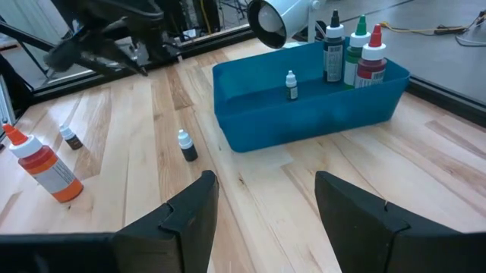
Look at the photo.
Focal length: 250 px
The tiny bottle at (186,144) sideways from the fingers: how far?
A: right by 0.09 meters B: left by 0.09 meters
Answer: B
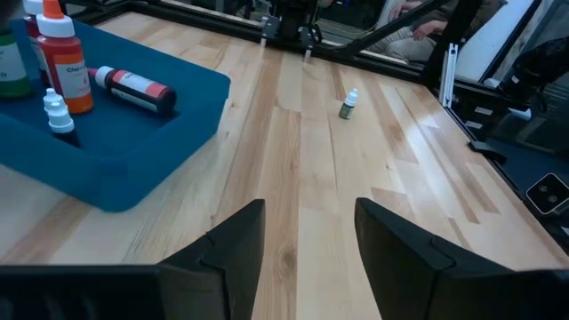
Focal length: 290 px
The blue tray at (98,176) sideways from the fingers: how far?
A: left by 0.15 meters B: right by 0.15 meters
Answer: A
